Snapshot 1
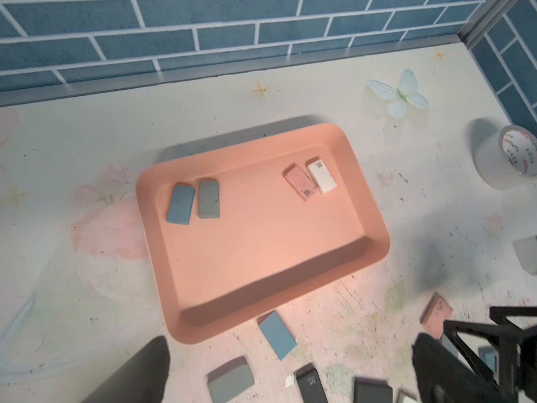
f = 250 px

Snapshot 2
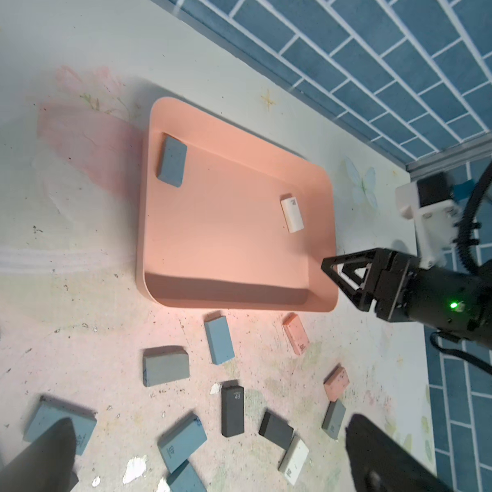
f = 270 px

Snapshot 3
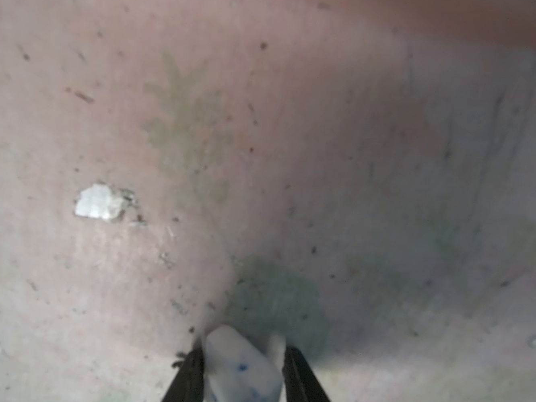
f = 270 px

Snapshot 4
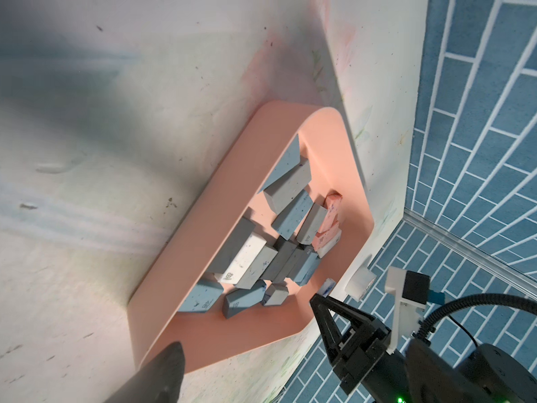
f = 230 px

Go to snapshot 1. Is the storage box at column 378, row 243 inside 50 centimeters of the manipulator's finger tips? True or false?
true
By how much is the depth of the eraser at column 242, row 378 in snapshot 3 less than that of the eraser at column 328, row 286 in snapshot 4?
24.9 centimeters
